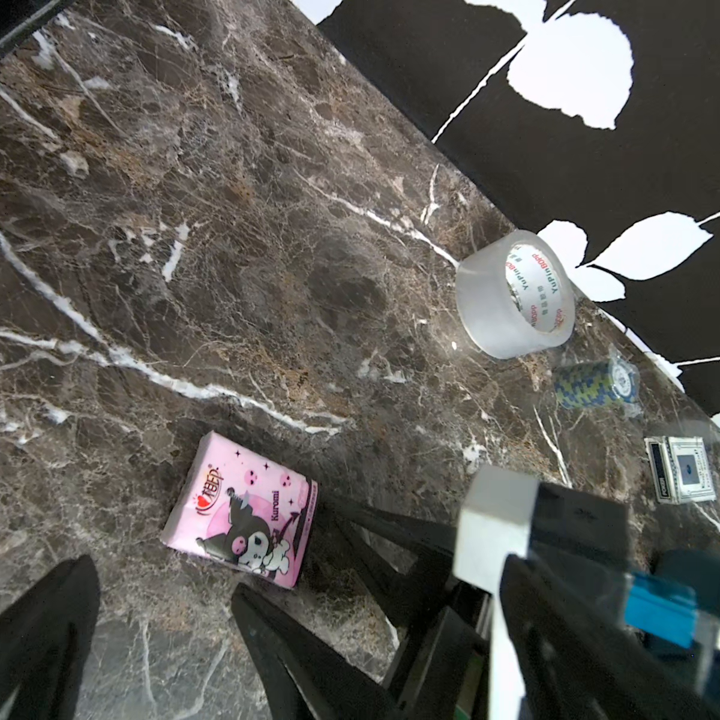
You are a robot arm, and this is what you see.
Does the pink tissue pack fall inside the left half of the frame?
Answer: Yes.
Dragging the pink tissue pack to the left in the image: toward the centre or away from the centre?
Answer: Away from the centre.
